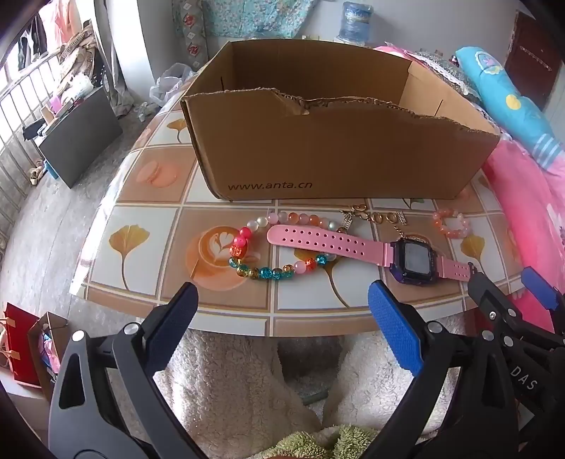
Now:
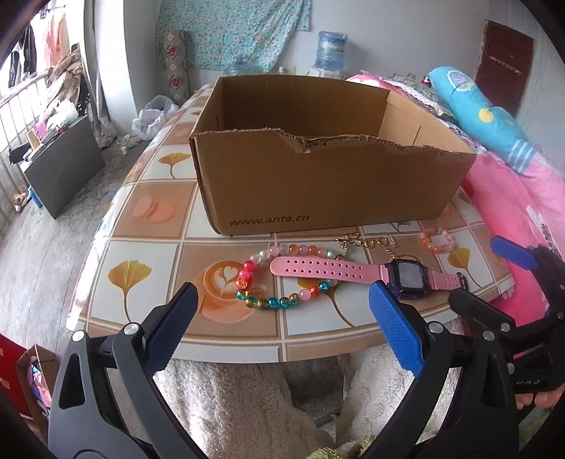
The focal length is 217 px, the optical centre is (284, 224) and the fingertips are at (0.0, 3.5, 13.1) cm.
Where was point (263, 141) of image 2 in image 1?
[257, 101]
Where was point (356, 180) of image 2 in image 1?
[363, 147]
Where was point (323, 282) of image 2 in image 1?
[321, 256]
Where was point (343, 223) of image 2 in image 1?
[350, 194]
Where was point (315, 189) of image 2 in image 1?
[317, 155]
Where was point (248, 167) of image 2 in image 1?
[242, 128]
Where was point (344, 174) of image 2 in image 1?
[350, 140]
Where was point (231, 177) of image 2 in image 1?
[225, 139]
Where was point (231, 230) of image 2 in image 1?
[230, 194]
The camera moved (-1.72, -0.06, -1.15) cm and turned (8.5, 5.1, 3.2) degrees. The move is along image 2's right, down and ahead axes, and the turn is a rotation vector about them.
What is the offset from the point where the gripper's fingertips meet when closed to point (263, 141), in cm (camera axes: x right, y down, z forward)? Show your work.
In image 1: (257, 101)
Lens distortion: too large to triangulate
Depth by eye ≈ 13.5 cm
Right of the camera ≈ -1.3 cm
Down from the camera ≈ -5.5 cm
Offset = (right, down, depth) − fingertips = (-1.3, -5.5, 13.5) − (0.0, 3.5, 13.1) = (-1.3, -9.0, 0.4) cm
Would the fingertips close on that exact spot? no
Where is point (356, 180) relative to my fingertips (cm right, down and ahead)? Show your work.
In image 1: (363, 147)
Lens distortion: too large to triangulate
Depth by eye ≈ 17.7 cm
Right of the camera ≈ 6.2 cm
Down from the camera ≈ -3.8 cm
Offset = (right, down, depth) − fingertips = (6.2, -3.8, 17.7) − (0.0, 3.5, 13.1) = (6.2, -7.3, 4.6) cm
Would the fingertips close on that exact spot? no
